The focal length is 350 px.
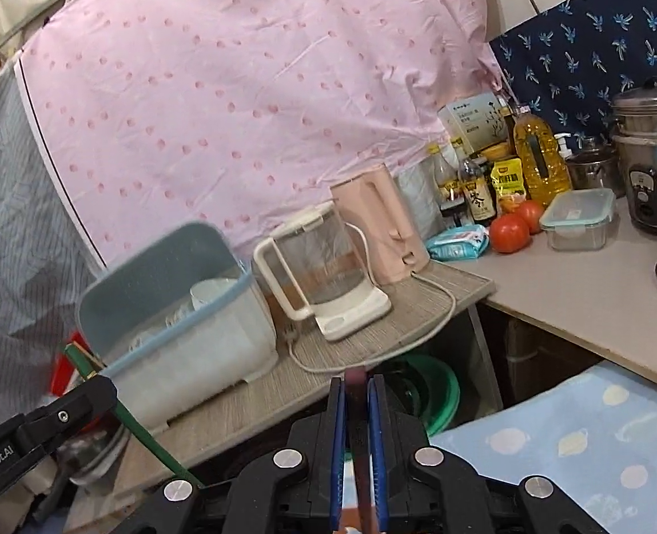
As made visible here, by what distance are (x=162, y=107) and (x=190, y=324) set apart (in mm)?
534

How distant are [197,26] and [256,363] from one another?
2.673 ft

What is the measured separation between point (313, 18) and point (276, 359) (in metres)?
0.867

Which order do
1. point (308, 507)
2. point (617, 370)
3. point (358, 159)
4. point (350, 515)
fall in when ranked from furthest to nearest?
point (358, 159), point (617, 370), point (350, 515), point (308, 507)

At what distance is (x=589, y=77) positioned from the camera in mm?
646

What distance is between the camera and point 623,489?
19.2 cm

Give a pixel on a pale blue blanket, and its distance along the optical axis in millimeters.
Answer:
(641, 466), 198 millimeters

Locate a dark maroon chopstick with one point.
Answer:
(359, 466)

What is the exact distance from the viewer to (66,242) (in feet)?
2.369

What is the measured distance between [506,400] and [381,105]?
0.835 meters

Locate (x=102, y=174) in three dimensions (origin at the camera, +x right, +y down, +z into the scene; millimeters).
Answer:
(-552, -237, 718)

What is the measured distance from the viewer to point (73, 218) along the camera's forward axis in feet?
2.334

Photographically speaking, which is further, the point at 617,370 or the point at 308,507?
the point at 617,370

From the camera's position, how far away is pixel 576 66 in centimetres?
65.9

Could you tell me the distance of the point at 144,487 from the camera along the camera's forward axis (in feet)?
1.560

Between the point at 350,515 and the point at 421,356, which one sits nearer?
the point at 350,515

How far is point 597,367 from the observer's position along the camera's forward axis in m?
0.352

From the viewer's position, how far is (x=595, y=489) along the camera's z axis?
0.213 meters

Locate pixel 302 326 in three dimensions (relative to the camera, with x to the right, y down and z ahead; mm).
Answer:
(-56, 124, 738)
